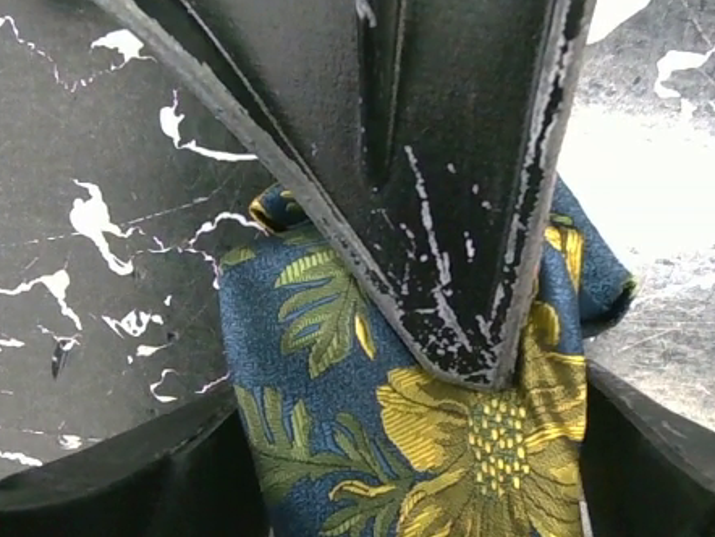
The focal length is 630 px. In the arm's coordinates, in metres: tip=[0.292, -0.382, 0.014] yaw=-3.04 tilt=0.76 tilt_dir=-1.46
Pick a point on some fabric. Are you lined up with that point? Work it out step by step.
Fabric: pixel (423, 494)
Where the gripper would land if lowered straight down: (429, 372)
Gap right in the picture ≈ 0.001 m
Gap up in the picture ≈ -0.004 m
Picture right, in the arm's axes = (cos(yaw), sin(yaw)) = (cos(-3.04), sin(-3.04)) = (-0.995, -0.101)
Picture up, in the arm's axes = (-sin(yaw), cos(yaw)) = (0.101, -0.995)
Move = gap right * picture right + gap up * picture up = 0.001 * (-0.995, -0.101) + (-0.004) * (0.101, -0.995) = (-0.001, 0.004) m
Target = tip + move = (0.292, -0.382) + (-0.001, 0.004) = (0.291, -0.378) m
Distance to move = sqrt((-0.001)^2 + 0.004^2) = 0.004 m
Lined up (within 0.02 m)? 0.004 < 0.02, so yes
